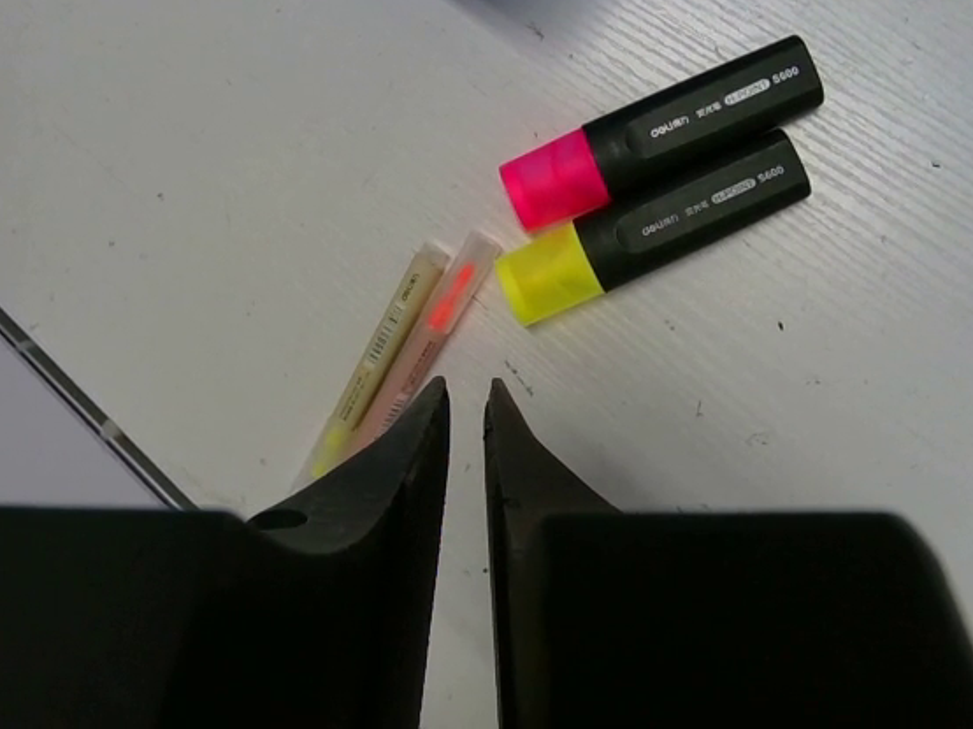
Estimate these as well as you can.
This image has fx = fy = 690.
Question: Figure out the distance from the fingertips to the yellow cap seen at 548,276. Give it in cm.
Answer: 9.2 cm

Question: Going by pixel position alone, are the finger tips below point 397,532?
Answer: no

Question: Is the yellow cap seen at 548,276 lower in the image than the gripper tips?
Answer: no

